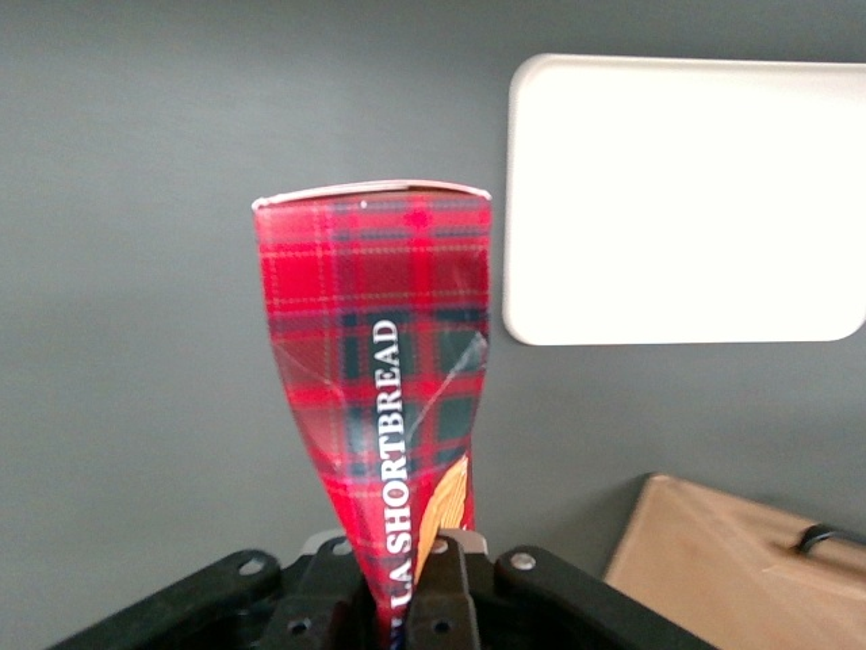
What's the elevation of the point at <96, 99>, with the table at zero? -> About 0.0 cm.
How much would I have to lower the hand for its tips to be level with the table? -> About 36.3 cm.
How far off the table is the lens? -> About 51.3 cm.
